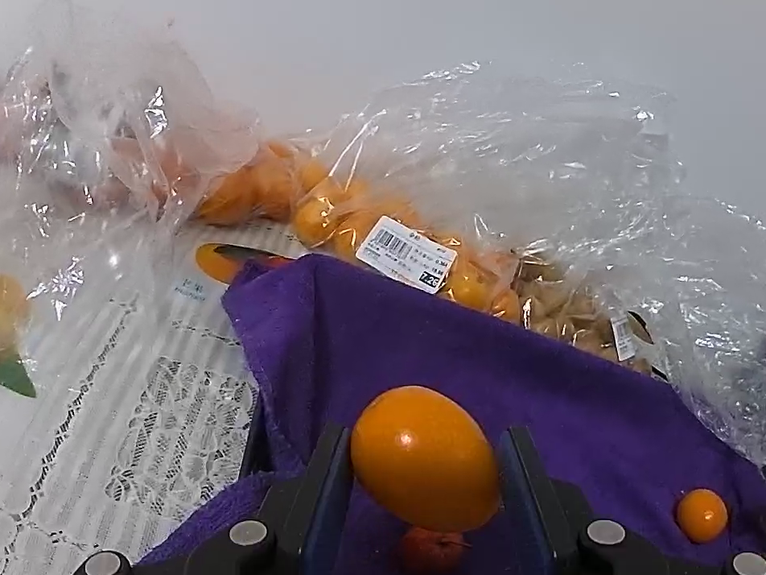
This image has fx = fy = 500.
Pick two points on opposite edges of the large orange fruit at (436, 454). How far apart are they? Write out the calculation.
True span ≈ 3.1 cm
Edge pixels: (383, 507), (472, 419)
Apparent span = √((472 - 383)² + (507 - 419)²) = 125 px
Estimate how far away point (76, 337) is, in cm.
18.1
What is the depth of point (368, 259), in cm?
31.5
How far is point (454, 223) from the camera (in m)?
0.350
